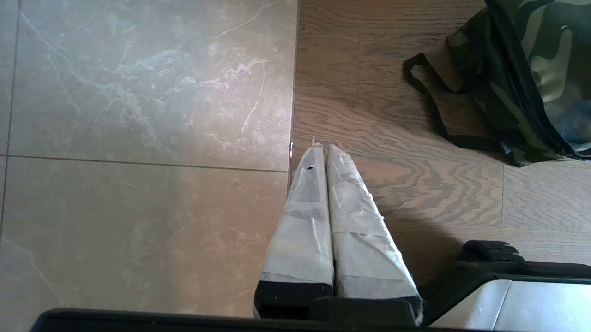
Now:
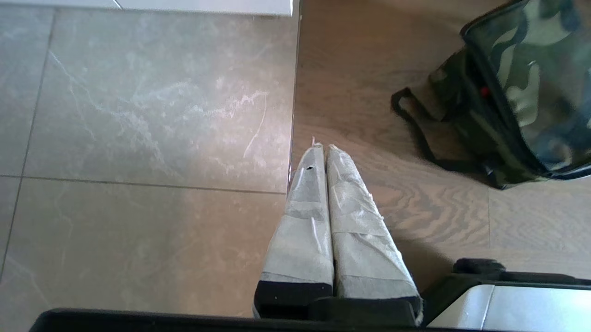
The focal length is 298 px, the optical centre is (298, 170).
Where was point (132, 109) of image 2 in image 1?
[118, 81]
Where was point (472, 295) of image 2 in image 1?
[486, 291]
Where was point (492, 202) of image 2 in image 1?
[507, 180]
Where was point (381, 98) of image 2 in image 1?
[391, 65]
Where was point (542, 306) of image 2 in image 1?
[561, 302]
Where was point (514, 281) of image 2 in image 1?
[532, 275]
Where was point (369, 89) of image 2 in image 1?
[378, 55]
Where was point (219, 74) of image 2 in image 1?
[212, 39]
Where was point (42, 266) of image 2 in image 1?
[39, 246]
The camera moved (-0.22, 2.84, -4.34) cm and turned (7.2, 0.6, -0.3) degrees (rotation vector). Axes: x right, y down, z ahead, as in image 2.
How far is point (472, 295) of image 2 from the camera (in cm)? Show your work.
Match in image 1: (486, 291)
Lens distortion: small
With the camera's turn undone = (486, 291) rotated by (-7.2, -0.6, 0.3) degrees = (492, 337)
Shift in y = 337 - 295 = 42 px
Pixels from centre = 337 - 170 = 167 px
Depth = (focal length · move down - pixels from centre · move ahead) / shift = (298 · 2.84 - 167 · (-4.34)) / 42 = (846.32 - (-724.78)) / 42 = 1571.1 / 42 = 37.4 cm
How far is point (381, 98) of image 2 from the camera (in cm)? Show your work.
Match in image 1: (391, 65)
Lens distortion: small
With the camera's turn undone = (391, 65) rotated by (-7.2, -0.6, 0.3) degrees = (385, 106)
Shift in y = 106 - 98 = 8 px, too small to triangulate
Depth by eye ≈ 68.0 cm
